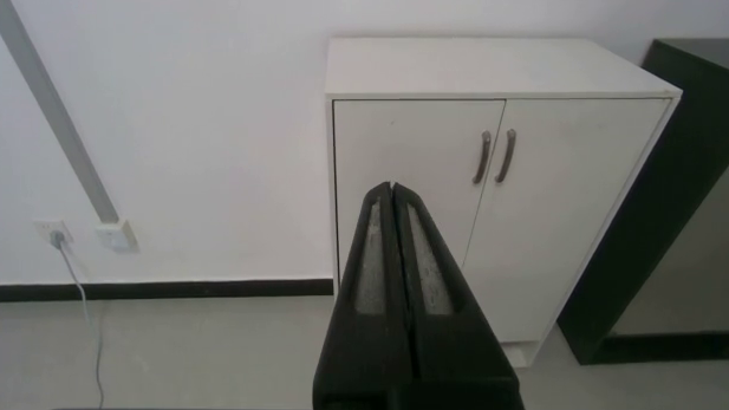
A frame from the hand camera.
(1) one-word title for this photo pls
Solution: Cabinet
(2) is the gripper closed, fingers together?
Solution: Yes, fingers are together
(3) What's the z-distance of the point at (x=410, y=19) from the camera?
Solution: Around 683 millimetres.
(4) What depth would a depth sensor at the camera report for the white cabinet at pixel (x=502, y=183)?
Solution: Around 590 millimetres.
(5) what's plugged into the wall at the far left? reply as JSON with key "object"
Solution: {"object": "power plug with a cable"}
